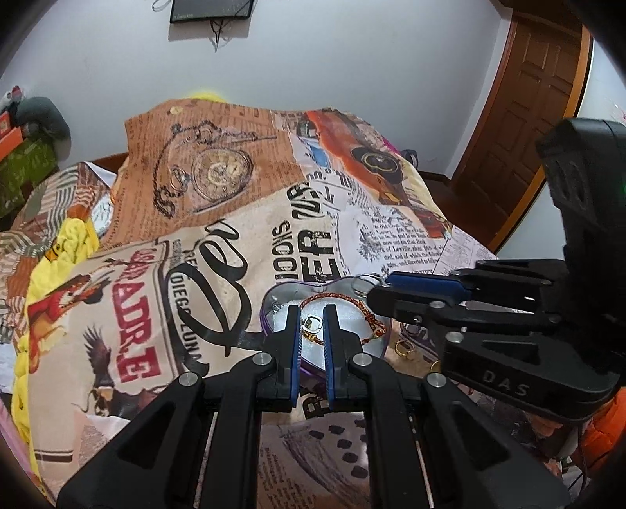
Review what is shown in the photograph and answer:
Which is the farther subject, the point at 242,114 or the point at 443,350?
the point at 242,114

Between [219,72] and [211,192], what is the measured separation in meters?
0.99

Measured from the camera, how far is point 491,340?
2.76 inches

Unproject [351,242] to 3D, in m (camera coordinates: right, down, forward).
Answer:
(0.045, -0.011, 0.284)

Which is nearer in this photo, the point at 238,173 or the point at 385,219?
the point at 385,219

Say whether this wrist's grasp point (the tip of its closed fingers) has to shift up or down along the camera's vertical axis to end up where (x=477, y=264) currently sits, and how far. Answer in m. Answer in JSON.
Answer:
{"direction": "up", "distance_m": 0.026}

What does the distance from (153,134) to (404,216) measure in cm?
52.5

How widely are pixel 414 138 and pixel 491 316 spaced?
1.91m

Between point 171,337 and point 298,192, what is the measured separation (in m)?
0.27

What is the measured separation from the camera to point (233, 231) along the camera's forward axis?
0.28 metres

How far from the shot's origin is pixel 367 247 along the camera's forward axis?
0.28 metres

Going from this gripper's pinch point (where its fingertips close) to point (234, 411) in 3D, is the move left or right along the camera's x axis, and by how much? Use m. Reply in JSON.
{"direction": "left", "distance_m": 0.022}

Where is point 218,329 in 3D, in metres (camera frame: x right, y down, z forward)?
(-0.085, 0.069, 0.195)

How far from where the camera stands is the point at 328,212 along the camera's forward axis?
30.5 centimetres

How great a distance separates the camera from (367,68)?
3.641 feet

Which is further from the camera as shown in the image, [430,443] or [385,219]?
[385,219]

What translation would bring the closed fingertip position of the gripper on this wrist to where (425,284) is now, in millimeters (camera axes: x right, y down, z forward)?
(69, -15, 5)

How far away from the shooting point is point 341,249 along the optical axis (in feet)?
0.90

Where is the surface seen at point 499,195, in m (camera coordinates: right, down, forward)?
(1.447, -0.445, 1.428)

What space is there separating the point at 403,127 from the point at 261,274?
1741 millimetres

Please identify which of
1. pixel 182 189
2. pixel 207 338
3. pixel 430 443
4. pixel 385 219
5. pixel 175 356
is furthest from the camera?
pixel 182 189

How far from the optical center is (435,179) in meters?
1.98

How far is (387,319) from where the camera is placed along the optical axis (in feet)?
0.58

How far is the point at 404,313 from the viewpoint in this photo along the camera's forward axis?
4.62 inches

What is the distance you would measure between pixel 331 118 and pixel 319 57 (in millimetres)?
734

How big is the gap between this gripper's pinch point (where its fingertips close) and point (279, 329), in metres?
0.05

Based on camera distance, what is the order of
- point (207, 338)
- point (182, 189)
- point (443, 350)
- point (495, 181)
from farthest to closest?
point (495, 181) > point (182, 189) > point (207, 338) > point (443, 350)
